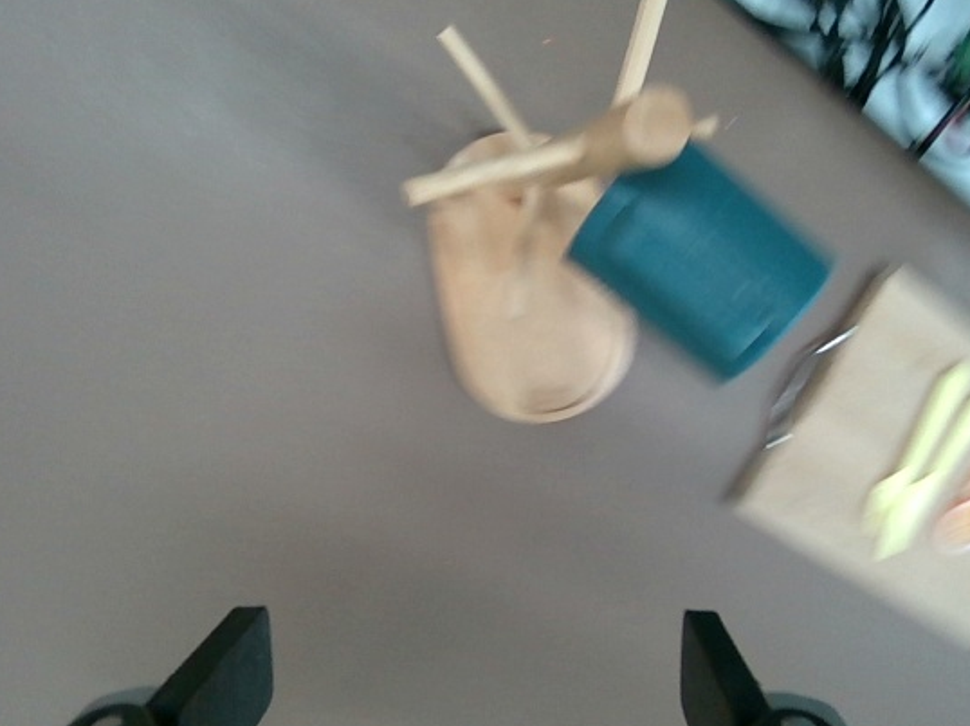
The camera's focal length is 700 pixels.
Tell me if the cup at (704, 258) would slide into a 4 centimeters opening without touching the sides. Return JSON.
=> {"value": false}
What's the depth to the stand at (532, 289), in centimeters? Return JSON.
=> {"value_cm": 52.3}
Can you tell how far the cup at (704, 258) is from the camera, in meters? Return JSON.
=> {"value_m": 0.278}
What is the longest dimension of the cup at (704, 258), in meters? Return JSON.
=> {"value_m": 0.093}
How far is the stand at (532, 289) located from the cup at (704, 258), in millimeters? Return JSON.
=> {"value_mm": 255}
